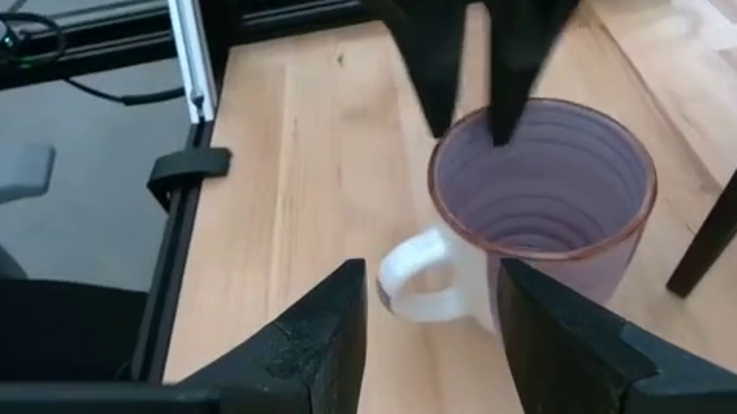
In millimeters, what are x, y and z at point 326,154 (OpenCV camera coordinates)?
(-30, -39, 371)

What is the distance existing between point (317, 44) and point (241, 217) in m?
0.21

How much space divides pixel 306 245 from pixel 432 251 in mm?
132

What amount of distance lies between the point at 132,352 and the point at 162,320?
2.3 cm

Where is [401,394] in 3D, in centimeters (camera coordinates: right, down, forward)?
(1.6, 9.2, 25.0)

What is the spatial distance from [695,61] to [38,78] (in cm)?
59.2

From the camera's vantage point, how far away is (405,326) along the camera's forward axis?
273 millimetres

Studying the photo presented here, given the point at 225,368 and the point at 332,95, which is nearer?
the point at 225,368

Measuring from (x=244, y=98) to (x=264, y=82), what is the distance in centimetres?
2.4

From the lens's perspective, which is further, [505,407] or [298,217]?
[298,217]

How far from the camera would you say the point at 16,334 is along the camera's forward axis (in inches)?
12.41

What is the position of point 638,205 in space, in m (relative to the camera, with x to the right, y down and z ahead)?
(0.097, -0.001, 0.175)

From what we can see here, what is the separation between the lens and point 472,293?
203 mm

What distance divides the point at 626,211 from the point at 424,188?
15.7cm

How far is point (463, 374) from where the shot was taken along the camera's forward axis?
0.823 ft

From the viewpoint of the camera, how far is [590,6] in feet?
1.43

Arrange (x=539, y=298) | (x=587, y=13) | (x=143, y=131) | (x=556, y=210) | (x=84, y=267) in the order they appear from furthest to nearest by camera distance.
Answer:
(x=143, y=131)
(x=84, y=267)
(x=587, y=13)
(x=556, y=210)
(x=539, y=298)

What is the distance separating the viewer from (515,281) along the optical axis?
0.305 ft

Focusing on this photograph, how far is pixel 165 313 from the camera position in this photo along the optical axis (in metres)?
0.31

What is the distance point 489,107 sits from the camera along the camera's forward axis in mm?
210

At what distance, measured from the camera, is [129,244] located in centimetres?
122.8

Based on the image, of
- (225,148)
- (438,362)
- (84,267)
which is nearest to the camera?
(438,362)

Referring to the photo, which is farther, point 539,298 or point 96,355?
point 96,355
